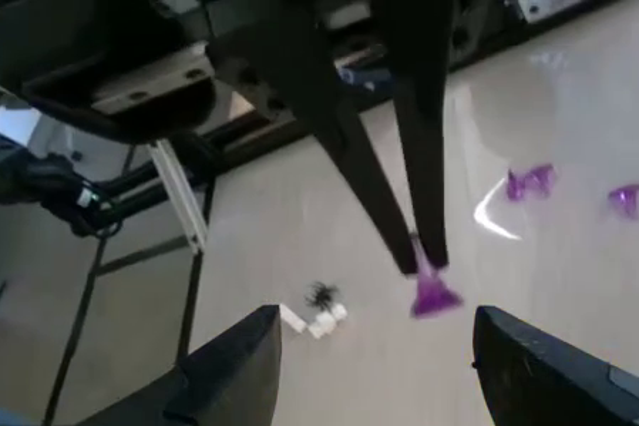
Is the gap between the fingertips and the black spider near (320, 299) smaller than 20 cm? (Y/N)
Answer:
N
What's the distance from the claw tips to the tiny purple trinket near (437, 299)?
Answer:
Roughly 2.4 cm
